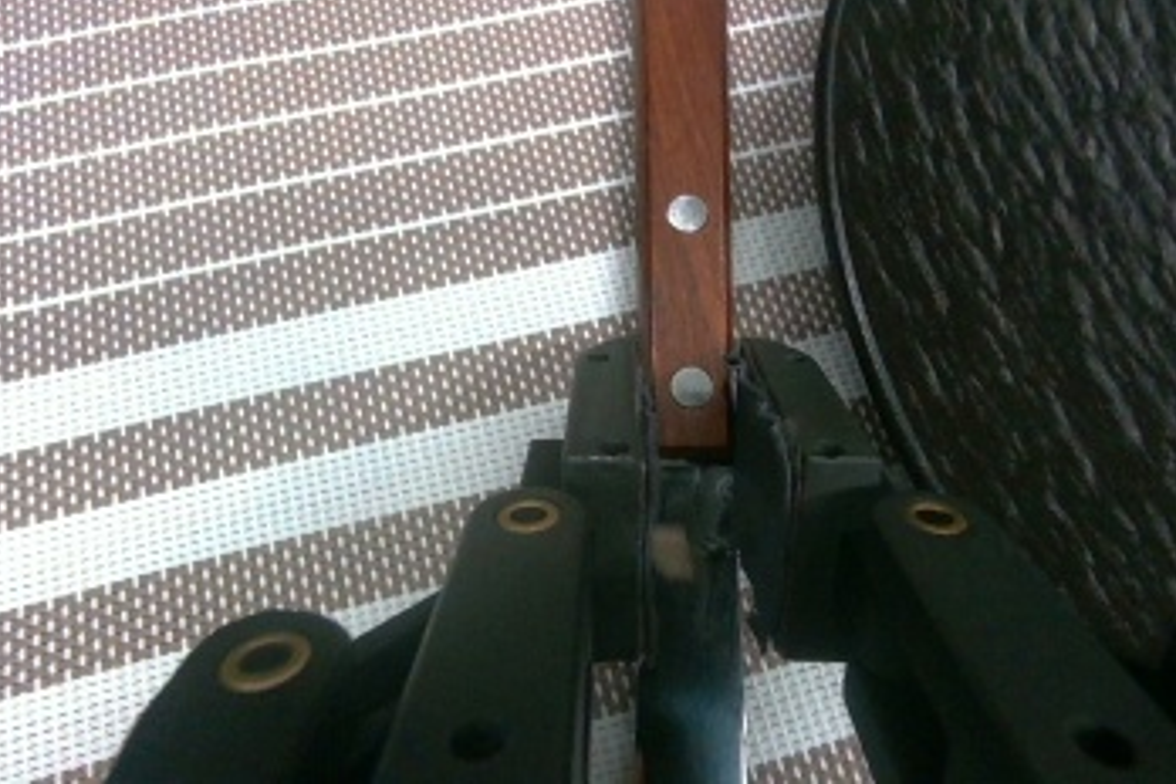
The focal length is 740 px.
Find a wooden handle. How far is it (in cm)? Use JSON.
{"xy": [684, 157], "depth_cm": 10.1}
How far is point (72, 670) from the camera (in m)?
0.099
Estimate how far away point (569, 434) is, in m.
0.080
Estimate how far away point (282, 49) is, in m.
0.131
